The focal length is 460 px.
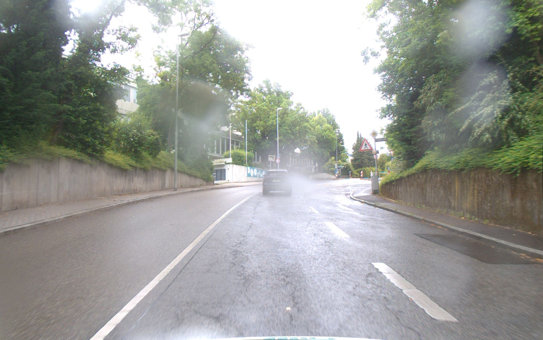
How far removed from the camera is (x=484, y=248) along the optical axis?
365 inches

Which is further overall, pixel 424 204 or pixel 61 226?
pixel 424 204

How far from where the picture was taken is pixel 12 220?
1230cm

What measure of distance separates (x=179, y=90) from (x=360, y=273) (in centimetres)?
3144

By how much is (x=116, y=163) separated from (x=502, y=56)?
61.2 ft

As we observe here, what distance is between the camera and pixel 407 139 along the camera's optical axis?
21.3m

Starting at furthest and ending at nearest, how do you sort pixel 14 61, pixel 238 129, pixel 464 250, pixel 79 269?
pixel 238 129, pixel 14 61, pixel 464 250, pixel 79 269

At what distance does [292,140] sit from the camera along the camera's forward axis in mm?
76740

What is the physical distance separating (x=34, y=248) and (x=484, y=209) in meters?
11.6

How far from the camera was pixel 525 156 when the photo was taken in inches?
436

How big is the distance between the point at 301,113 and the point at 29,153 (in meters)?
60.5

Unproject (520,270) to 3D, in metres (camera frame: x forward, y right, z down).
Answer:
(7.42, 3.97, 1.60)

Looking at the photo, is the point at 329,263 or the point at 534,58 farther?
the point at 534,58

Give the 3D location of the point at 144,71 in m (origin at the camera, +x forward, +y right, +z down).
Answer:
(48.98, -14.10, -9.76)

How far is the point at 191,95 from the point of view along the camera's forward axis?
119 feet

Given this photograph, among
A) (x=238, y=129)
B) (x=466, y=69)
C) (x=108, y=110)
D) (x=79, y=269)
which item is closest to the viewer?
(x=79, y=269)

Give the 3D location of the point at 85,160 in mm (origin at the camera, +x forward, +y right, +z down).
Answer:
(20155, -8410, -274)

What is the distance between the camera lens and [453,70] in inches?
582

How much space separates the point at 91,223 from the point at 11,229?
2319 millimetres

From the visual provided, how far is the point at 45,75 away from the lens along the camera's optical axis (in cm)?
1535

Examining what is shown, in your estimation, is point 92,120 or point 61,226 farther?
point 92,120

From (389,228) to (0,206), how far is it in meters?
11.6

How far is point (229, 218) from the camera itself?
1477cm
